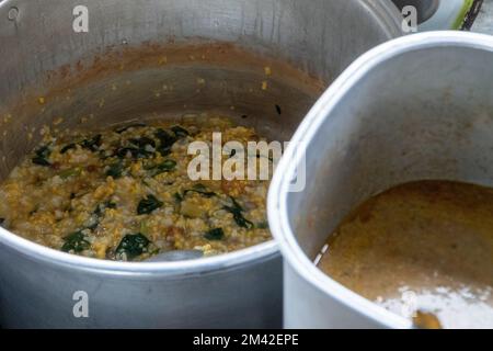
The z-distance from the camera to the spinach leaf at [133, 246] is 1063 mm.
